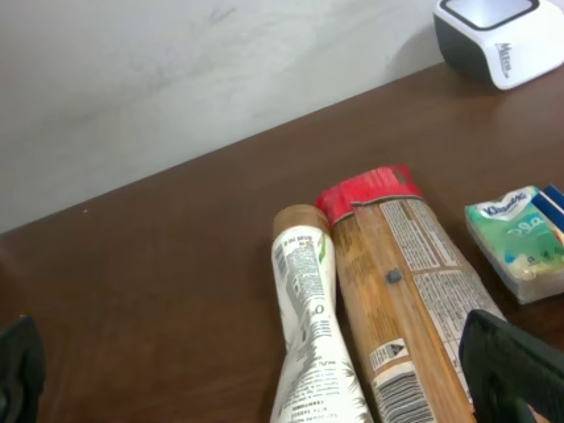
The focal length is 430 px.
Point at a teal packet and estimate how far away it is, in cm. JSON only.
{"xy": [521, 245], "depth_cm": 26.0}
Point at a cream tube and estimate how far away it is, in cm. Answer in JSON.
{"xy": [319, 390], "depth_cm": 22.0}
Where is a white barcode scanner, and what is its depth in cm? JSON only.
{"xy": [500, 28], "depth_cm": 44.1}
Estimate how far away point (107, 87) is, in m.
0.607
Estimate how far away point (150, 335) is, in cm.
36.8
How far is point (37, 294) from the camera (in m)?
0.505
